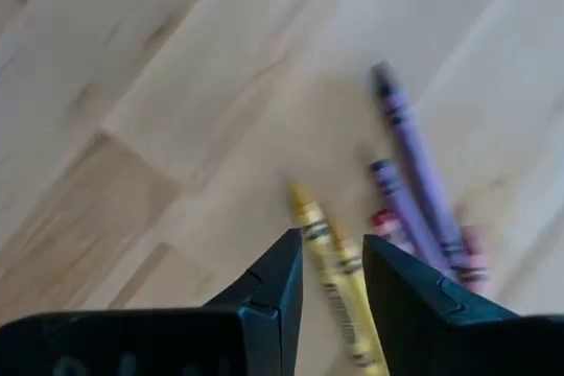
In the image, does the purple crayon at [397, 109] appear to the left of the gripper? Nope.
In the wrist camera image, which vertical direction is the purple crayon at [397, 109] from the yellow crayon at [369, 360]? Reply with down or up. Up.
In the frame, are the jaws right or left of the yellow crayon at [369, 360]? Left.
